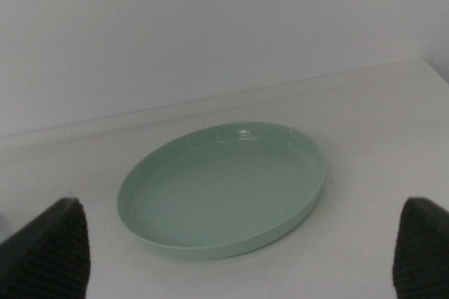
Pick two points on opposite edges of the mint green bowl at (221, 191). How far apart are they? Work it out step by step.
True size: about 17.9 cm
Opposite edges: (121, 219), (324, 163)
Size in the image = sqrt((324 - 121)^2 + (219 - 163)^2) = 211 px
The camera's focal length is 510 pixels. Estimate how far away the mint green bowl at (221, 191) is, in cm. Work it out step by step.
Depth = focal length * true size / size in the image = 510 * 17.9 / 211 = 43.3 cm
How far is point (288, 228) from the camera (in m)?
0.38
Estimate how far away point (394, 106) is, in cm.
53.6
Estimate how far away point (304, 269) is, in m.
0.35
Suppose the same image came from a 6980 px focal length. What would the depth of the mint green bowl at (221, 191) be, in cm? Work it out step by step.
Depth = focal length * true size / size in the image = 6980 * 17.9 / 211 = 592.1 cm
